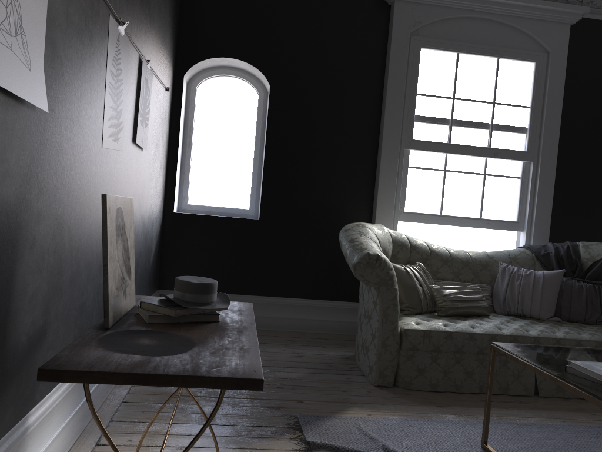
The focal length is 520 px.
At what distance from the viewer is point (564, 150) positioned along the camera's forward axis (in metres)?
5.49

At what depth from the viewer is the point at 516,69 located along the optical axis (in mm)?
5296

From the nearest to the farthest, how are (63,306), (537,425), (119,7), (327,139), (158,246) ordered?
(63,306) → (119,7) → (537,425) → (158,246) → (327,139)

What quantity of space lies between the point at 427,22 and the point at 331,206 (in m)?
2.02

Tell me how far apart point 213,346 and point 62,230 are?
964 mm

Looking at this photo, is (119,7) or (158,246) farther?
(158,246)

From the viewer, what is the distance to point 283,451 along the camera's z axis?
2516 mm

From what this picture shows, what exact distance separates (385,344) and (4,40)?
2877 mm

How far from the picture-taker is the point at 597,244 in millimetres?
4712

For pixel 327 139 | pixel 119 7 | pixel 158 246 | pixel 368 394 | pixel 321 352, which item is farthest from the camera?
pixel 327 139

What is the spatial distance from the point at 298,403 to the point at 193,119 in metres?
3.25

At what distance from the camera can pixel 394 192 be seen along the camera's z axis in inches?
202

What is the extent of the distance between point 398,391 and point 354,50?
332 cm

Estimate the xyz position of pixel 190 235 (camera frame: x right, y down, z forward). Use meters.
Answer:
(-1.07, -0.01, 5.06)

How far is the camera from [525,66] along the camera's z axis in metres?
5.30

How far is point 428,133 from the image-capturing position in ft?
17.1

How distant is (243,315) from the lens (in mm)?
2131

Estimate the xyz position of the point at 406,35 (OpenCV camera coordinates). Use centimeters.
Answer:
(103, -196, 509)

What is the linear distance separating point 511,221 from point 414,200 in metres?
1.05

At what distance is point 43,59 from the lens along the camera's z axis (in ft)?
5.92

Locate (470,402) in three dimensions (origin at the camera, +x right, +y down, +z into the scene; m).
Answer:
(1.13, 1.11, 3.48)

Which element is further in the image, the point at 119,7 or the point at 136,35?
the point at 136,35

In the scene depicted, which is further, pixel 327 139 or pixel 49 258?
pixel 327 139
